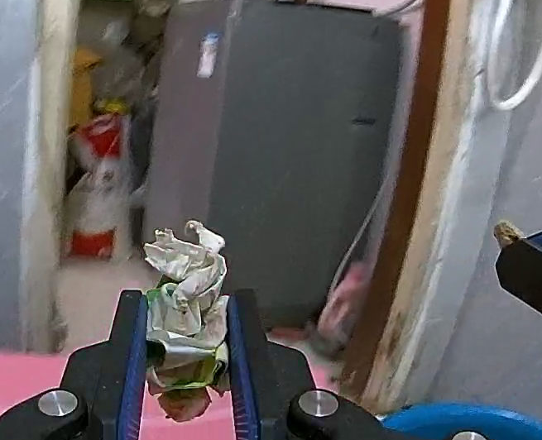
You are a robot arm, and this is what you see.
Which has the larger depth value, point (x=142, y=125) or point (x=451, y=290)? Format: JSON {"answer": "point (x=142, y=125)"}
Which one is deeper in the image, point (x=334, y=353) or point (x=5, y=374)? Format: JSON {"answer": "point (x=334, y=353)"}
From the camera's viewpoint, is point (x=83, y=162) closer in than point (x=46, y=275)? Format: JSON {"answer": false}
